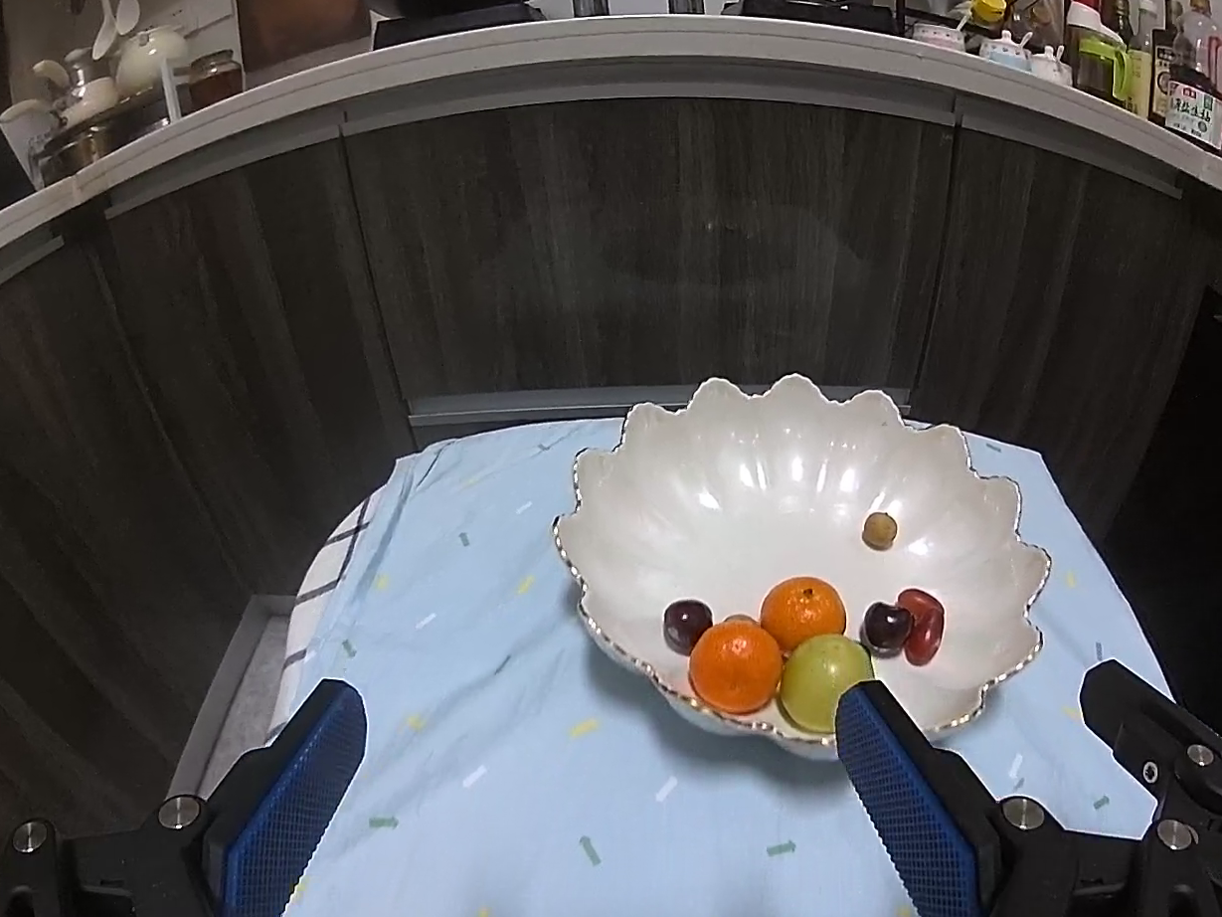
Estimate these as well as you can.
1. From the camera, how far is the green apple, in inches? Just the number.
10.5
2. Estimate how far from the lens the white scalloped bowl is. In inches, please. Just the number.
16.5
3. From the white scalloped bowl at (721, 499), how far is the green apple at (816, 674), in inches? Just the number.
6.9
